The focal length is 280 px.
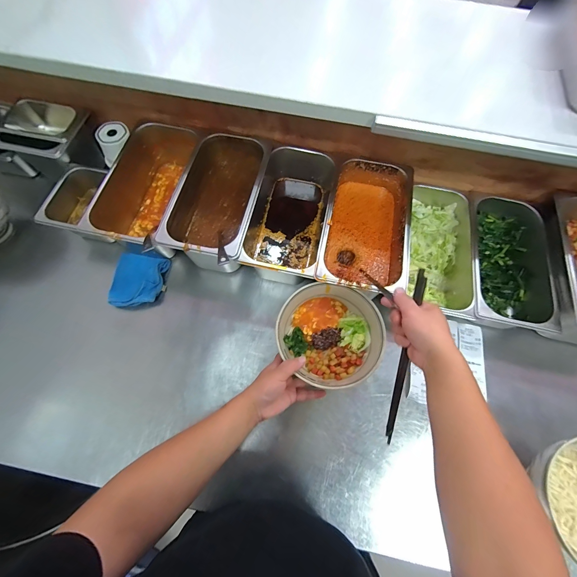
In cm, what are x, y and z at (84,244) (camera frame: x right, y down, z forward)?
(-53.6, -11.5, 74.8)

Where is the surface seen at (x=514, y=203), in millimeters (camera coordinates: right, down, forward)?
(541, -202, 681)

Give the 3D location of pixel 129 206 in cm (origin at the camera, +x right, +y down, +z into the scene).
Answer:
(-38.0, -19.8, 68.2)

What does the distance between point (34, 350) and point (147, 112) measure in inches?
28.59

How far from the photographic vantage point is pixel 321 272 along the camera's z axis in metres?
0.55

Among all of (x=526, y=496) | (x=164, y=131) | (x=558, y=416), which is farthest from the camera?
(x=164, y=131)

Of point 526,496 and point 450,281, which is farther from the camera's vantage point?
point 450,281

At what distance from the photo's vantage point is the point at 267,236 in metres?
0.67

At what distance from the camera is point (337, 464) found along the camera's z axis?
555mm

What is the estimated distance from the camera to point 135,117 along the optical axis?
68.3 cm

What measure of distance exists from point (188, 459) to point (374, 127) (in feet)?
1.94

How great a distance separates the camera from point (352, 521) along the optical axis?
51.6 cm

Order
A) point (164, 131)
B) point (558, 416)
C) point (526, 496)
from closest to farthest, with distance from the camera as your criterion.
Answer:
point (526, 496) < point (558, 416) < point (164, 131)

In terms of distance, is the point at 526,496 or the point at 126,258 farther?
the point at 126,258

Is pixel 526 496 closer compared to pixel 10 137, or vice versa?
pixel 526 496

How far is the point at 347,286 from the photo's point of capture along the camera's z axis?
1.760 ft

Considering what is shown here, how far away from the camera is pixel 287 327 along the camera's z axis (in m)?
0.57

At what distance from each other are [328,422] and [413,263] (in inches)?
16.76

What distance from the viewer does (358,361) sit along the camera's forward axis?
54.7cm

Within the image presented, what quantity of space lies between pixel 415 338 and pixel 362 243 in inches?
11.89

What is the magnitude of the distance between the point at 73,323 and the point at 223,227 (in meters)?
0.59

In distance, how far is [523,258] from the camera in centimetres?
69.0

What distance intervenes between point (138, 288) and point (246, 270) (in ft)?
0.82
